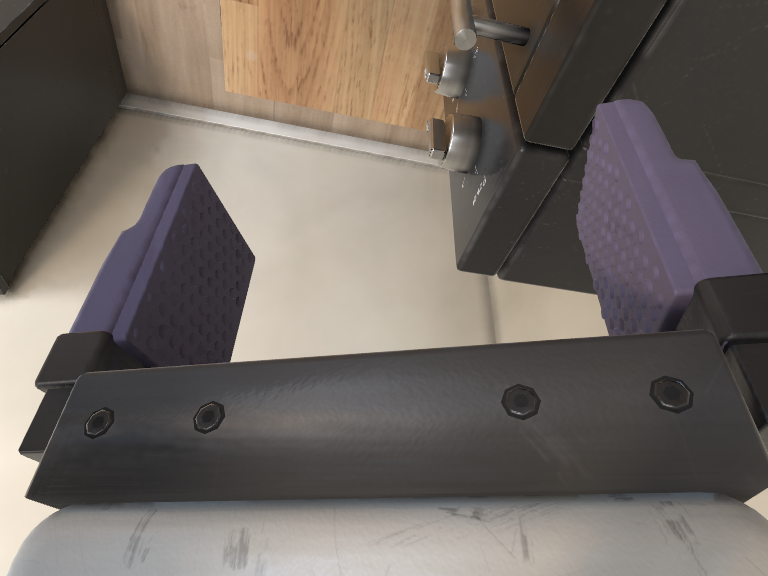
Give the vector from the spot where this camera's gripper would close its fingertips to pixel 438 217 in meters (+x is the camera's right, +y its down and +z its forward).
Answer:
(0.167, -0.195, 1.386)

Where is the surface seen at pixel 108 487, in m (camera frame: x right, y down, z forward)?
(-0.037, 0.027, 0.066)

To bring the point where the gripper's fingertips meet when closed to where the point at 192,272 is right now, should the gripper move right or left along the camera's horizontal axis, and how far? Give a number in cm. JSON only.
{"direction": "left", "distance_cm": 4.9}

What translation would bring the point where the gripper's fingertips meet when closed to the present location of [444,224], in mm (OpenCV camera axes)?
(184, -172, 1373)

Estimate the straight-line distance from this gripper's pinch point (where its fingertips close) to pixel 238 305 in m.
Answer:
0.054

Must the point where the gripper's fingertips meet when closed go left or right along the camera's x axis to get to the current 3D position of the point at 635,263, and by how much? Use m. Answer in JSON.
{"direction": "right", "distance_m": 0.044}

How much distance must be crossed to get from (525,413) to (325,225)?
136.4 centimetres

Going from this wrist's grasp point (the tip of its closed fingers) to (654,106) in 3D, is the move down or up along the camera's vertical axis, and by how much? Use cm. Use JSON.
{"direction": "up", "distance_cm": 6.4}

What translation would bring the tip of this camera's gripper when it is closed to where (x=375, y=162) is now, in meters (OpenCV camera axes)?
(-0.032, -0.392, 1.480)

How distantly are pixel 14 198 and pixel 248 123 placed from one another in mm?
717

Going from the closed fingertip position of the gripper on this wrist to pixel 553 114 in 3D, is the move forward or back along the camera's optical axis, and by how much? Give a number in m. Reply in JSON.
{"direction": "forward", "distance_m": 0.116}

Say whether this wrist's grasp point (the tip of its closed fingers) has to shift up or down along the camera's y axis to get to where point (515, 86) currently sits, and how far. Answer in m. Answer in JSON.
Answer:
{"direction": "up", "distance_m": 0.092}

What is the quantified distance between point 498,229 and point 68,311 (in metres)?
1.103

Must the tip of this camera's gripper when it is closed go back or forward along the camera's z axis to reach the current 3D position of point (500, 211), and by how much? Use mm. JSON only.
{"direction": "forward", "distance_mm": 170}

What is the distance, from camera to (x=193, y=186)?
11.9 cm

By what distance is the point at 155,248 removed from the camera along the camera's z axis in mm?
105

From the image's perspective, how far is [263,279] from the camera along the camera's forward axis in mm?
1243

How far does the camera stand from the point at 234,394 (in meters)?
0.071

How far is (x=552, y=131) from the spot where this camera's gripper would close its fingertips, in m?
0.160

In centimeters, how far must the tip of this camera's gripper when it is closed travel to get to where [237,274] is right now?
5.1
